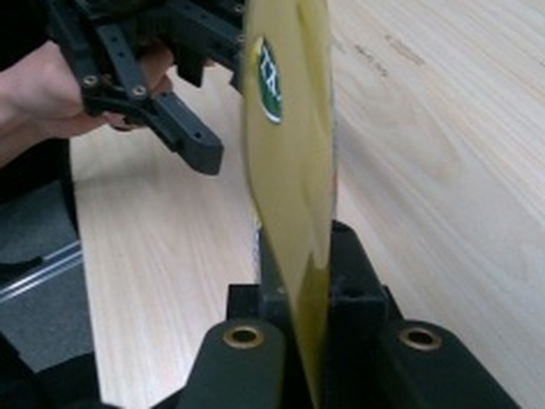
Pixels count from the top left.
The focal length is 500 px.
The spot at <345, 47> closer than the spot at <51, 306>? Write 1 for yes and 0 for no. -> 1
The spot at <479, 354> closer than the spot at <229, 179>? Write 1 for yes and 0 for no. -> 1
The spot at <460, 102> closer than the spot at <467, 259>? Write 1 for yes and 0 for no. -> 0
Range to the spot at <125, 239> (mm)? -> approx. 364 mm
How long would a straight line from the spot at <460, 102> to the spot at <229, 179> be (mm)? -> approx. 167 mm
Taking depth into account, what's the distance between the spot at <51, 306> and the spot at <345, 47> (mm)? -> approx. 1079 mm
